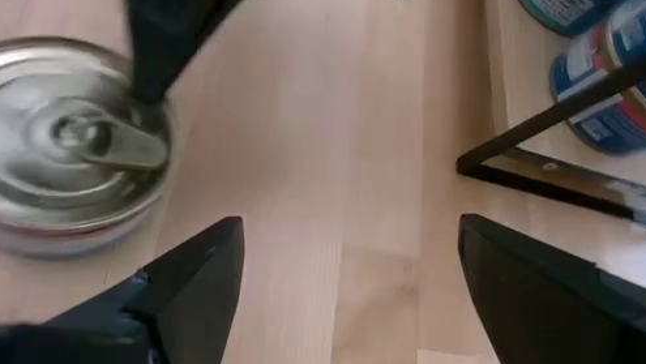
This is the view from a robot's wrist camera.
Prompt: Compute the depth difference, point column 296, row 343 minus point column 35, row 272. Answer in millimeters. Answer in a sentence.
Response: The distance from the camera to point column 296, row 343 exceeds that to point column 35, row 272 by 29mm.

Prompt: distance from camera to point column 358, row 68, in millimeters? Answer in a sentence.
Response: The depth of point column 358, row 68 is 275mm.

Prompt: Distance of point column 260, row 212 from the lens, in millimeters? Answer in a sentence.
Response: Relative to the camera, point column 260, row 212 sits at a depth of 223mm.

